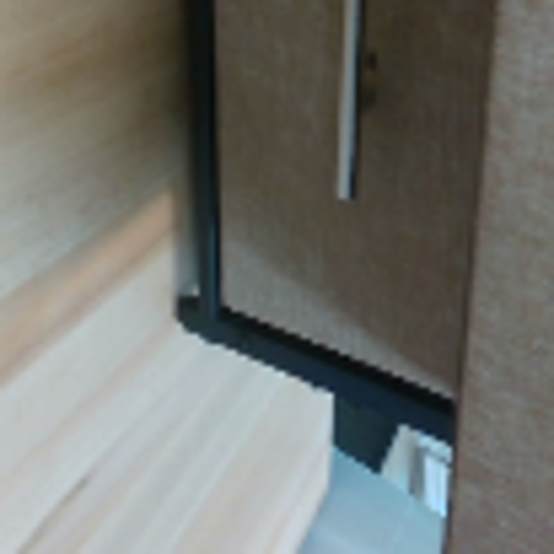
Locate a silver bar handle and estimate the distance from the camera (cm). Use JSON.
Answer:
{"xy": [352, 61], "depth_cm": 34.5}

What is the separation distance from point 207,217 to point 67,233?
0.101m

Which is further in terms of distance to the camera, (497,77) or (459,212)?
(459,212)

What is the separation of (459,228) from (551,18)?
18.9 cm

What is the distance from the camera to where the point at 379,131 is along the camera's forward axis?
36.9cm

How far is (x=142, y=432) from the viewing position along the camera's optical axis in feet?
1.506

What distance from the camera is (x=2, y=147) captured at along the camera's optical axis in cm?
32.1

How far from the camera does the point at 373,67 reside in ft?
1.190

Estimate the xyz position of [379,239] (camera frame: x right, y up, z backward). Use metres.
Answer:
(0.059, 0.016, -0.384)

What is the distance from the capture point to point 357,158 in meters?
0.359

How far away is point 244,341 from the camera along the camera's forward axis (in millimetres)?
448

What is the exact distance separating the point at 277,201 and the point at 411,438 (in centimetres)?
88.4

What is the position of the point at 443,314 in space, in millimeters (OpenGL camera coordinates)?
(94, -16, -376)

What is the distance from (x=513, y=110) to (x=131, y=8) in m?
0.269

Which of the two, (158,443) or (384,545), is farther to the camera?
(384,545)

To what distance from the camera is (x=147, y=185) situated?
0.427 metres

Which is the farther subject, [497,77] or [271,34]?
[271,34]

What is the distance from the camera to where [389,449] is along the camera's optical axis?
1.105 meters
